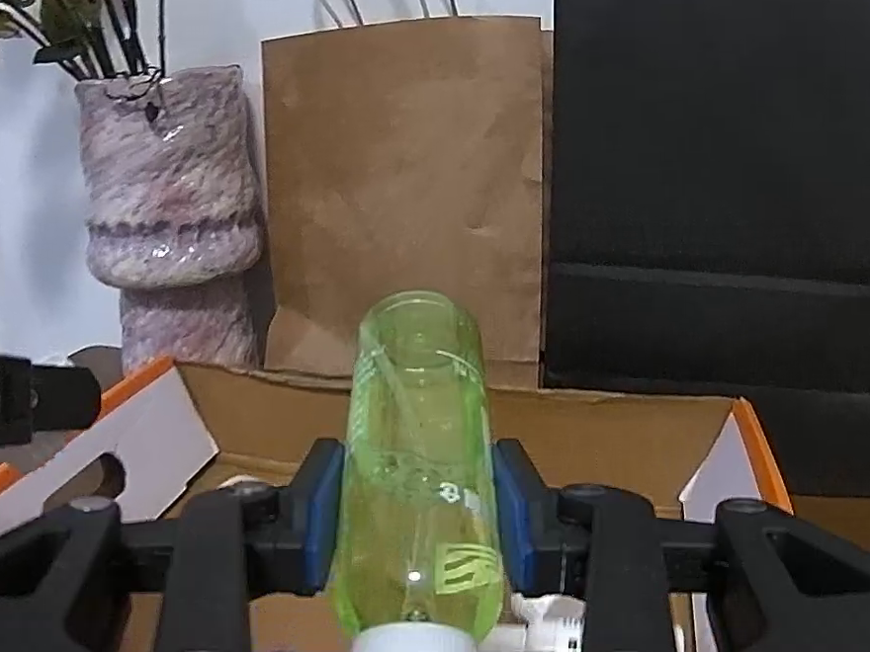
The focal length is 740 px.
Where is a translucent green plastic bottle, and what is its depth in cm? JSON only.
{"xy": [418, 526], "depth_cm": 11.2}
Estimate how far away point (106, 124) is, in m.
0.470
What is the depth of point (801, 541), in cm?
7.8
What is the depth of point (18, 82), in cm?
65.7
